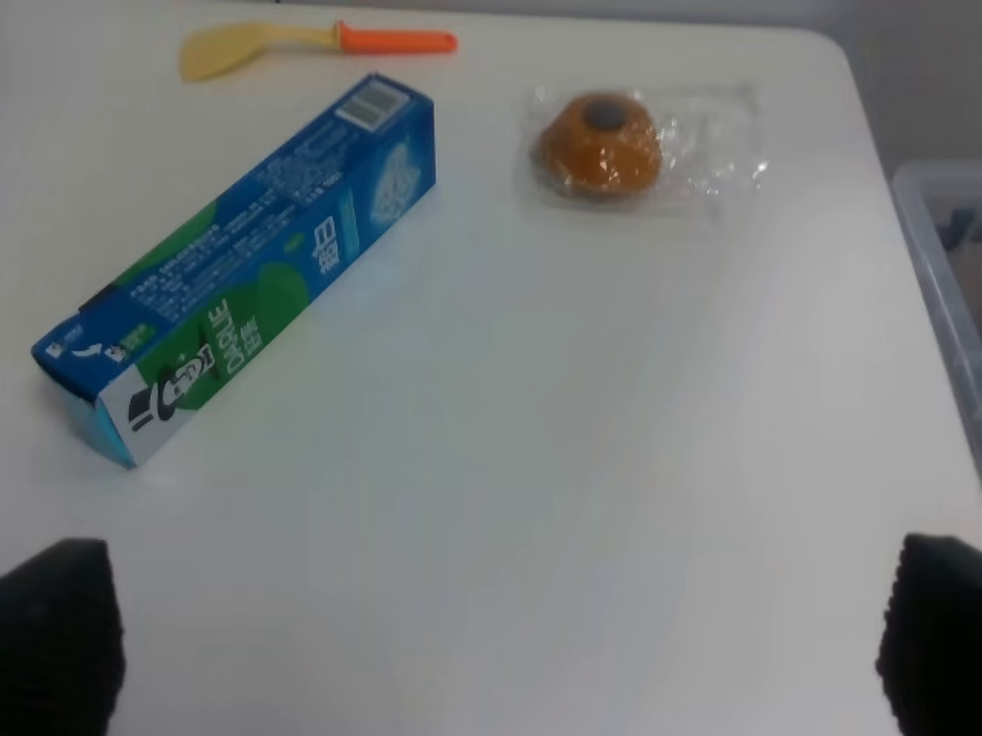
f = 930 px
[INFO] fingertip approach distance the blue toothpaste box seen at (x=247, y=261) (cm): 31.9
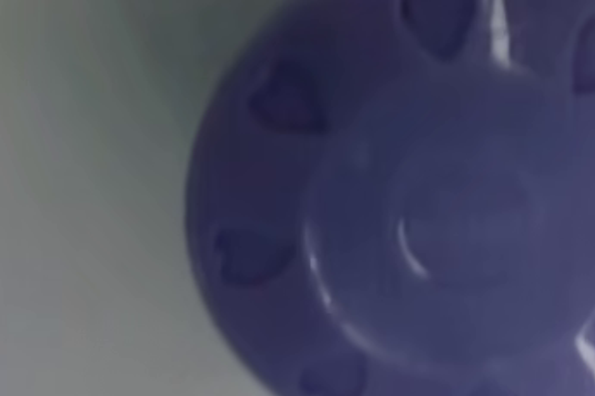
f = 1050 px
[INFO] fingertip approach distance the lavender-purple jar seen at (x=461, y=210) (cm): 1.6
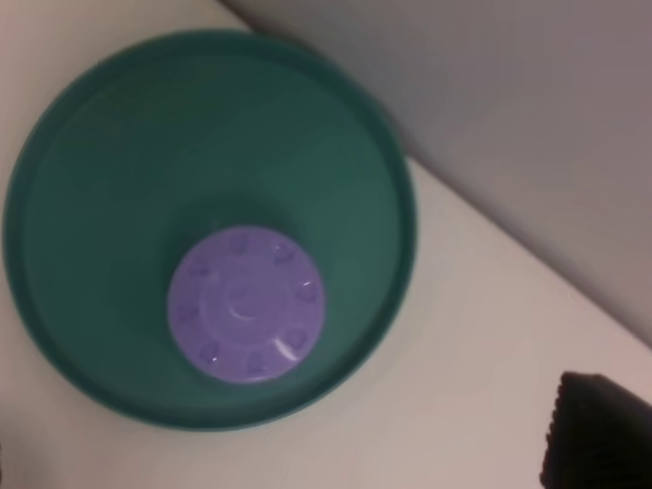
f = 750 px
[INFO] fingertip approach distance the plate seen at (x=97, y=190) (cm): 30.2
